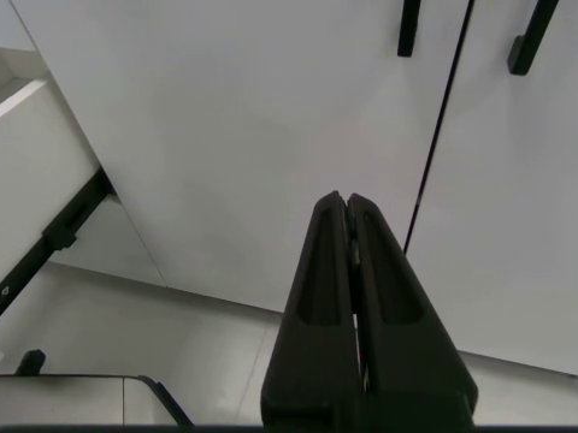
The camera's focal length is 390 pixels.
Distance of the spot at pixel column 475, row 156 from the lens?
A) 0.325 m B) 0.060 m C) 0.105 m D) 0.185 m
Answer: A
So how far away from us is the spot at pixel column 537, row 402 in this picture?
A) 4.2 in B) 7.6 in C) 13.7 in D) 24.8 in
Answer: D
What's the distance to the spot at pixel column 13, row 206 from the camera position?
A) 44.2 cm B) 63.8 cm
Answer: A
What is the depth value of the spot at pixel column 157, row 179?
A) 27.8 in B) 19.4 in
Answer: B
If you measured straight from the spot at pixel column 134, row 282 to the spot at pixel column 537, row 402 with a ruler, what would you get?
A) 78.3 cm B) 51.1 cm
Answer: A
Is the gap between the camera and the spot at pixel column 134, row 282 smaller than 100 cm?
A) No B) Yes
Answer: B
